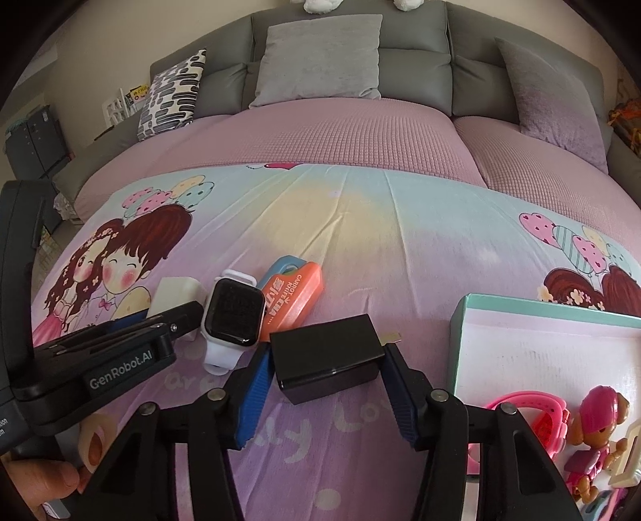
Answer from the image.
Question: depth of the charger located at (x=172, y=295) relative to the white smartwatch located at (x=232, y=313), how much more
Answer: Roughly 29 millimetres farther from the camera.

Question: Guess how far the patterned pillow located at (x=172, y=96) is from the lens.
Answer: Estimated at 639 millimetres.

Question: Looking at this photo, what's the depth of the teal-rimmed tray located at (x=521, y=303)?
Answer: Roughly 112 millimetres from the viewpoint.

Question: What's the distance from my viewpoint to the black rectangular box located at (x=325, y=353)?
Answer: Roughly 108 millimetres.

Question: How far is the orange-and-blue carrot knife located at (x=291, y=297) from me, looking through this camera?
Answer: Its depth is about 152 millimetres.

